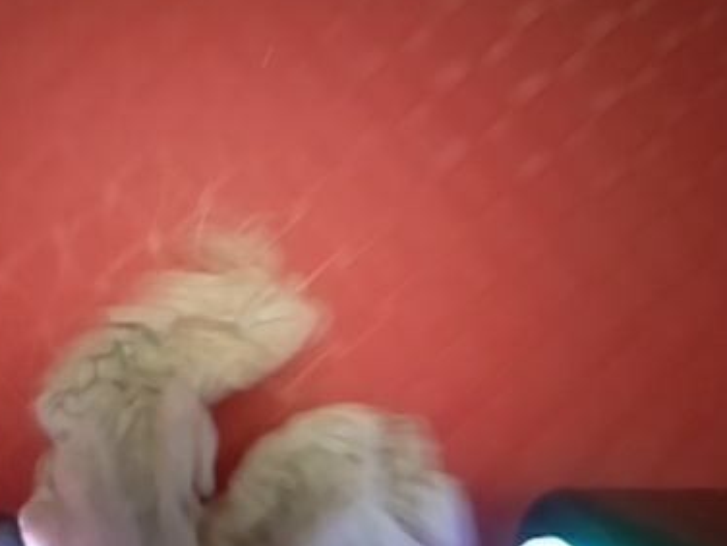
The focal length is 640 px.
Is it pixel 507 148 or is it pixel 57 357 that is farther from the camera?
pixel 507 148

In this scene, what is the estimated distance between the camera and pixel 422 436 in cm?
7.9

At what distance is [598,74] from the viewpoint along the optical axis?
0.097m

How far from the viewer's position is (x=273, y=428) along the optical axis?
2.92 inches

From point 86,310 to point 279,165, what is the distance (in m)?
0.030

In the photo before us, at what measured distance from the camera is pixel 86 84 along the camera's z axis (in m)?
0.078

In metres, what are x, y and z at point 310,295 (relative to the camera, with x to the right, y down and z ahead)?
(-0.006, 0.003, 0.079)

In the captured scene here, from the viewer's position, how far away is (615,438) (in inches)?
3.39

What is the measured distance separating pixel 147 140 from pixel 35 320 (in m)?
0.026

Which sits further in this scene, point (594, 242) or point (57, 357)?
point (594, 242)

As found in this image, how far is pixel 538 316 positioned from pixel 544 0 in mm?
45

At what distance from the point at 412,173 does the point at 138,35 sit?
40 mm

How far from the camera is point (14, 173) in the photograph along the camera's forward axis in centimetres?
7.3

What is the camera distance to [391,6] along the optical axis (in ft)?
0.297

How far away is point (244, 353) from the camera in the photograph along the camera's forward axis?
7.4 cm

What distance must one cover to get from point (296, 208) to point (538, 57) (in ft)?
0.135

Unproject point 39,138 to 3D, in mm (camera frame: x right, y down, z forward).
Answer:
(-40, -17, 75)

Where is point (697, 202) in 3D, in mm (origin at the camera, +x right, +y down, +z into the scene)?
(47, -10, 96)

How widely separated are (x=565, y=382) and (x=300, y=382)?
0.035 m

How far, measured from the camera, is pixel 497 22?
0.309ft
